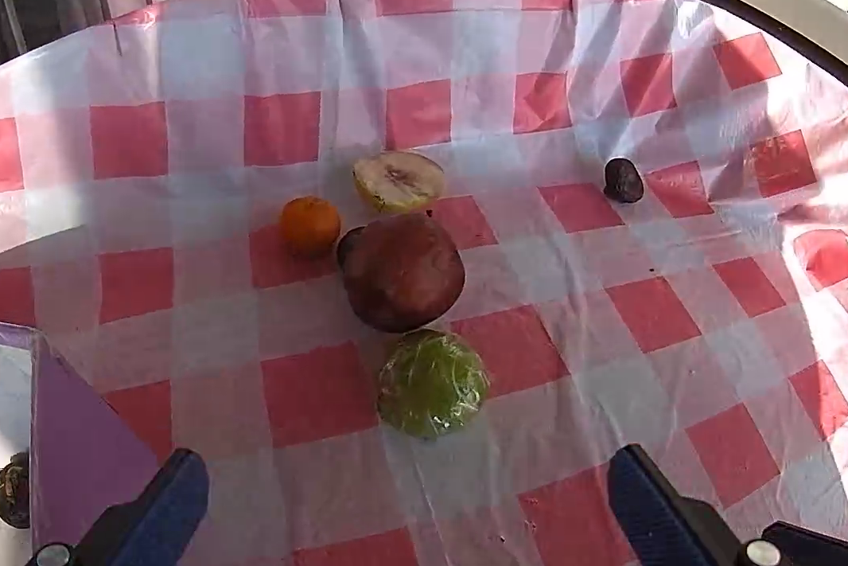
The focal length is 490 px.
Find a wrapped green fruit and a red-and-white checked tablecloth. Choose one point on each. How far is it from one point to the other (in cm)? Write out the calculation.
Wrapped green fruit: at (432, 384), depth ≈ 23.7 cm
Red-and-white checked tablecloth: at (651, 302), depth ≈ 31.4 cm
Difference across the image ≈ 16.3 cm
Depth difference = 31.4 − 23.7 = 7.7 cm
Total distance = √(difference across the image² + depth difference²) = √(16.3² + 7.7²) = 18.0 cm
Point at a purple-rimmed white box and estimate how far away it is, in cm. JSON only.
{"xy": [74, 430], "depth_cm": 14.3}
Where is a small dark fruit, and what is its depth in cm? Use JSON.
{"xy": [623, 181], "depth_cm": 36.1}
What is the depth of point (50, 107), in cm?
23.6
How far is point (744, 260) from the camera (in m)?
0.348
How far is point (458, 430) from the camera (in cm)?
25.4
